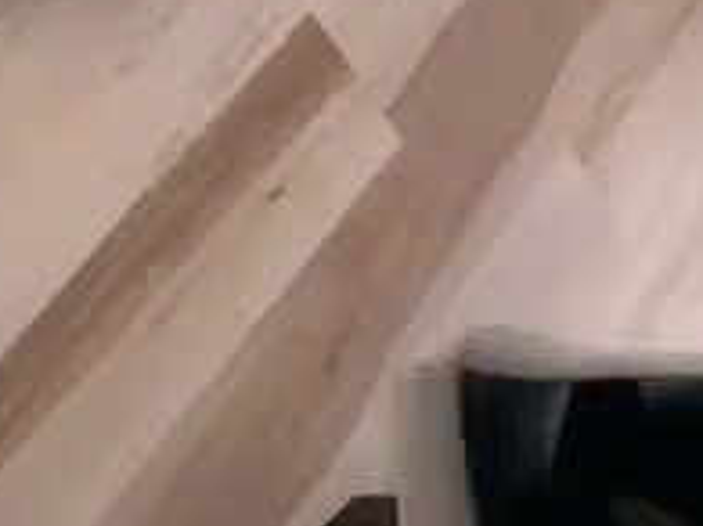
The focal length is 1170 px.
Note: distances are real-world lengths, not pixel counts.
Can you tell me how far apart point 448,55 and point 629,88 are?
7.8 centimetres

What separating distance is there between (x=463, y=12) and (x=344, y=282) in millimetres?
86

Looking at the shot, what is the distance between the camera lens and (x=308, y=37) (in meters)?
0.30

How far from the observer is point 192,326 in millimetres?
285

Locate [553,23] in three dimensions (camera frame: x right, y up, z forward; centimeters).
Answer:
(6.2, 7.2, 35.7)

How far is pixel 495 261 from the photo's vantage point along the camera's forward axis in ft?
1.13

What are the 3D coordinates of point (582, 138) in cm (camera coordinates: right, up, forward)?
(7.3, 3.9, 36.7)

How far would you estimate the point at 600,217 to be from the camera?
0.37m

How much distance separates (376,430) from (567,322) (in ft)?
0.26

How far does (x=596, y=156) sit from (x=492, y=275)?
0.06 metres

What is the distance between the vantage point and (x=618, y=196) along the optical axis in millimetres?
378

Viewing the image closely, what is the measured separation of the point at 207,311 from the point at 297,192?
39mm

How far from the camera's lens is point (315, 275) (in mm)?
307

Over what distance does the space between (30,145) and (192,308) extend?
0.05 m

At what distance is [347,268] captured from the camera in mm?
313

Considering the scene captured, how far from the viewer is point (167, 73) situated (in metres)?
0.28

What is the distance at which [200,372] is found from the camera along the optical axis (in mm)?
286

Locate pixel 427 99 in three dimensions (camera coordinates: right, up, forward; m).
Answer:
(0.022, 0.045, 0.328)
